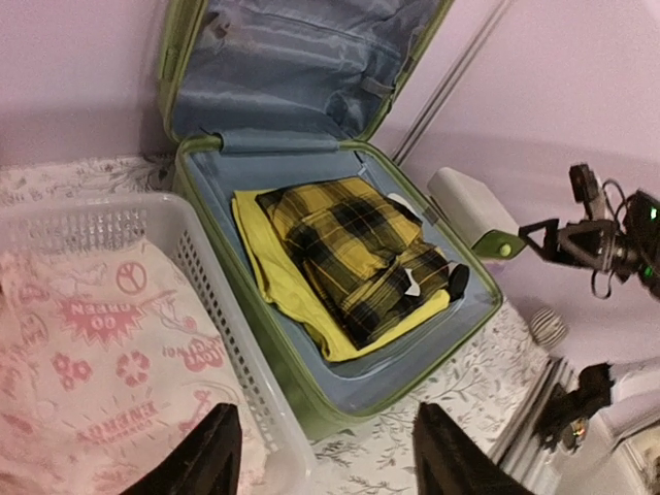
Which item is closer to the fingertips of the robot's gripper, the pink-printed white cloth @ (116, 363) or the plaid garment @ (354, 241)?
the pink-printed white cloth
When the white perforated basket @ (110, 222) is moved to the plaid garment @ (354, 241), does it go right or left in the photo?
right
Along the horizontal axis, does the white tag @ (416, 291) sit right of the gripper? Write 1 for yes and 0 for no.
1
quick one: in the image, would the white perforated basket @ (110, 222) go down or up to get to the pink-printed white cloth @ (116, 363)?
down
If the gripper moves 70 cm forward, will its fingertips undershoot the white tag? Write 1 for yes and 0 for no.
0
